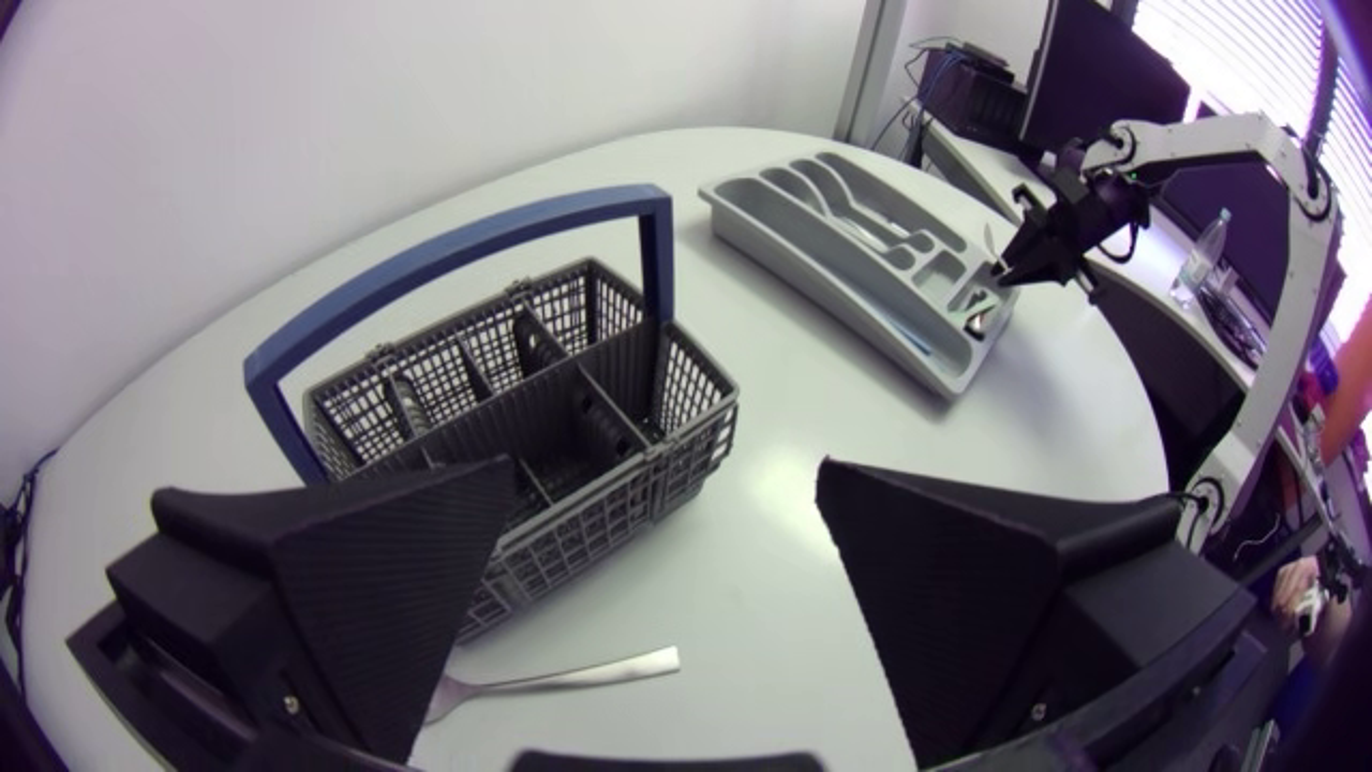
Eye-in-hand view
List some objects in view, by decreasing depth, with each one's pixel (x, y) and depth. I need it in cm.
- gray cutlery tray: [843, 236]; 50.7 cm
- gray dishwasher cutlery basket: [609, 417]; 26.8 cm
- silver metal fork: [449, 693]; 21.8 cm

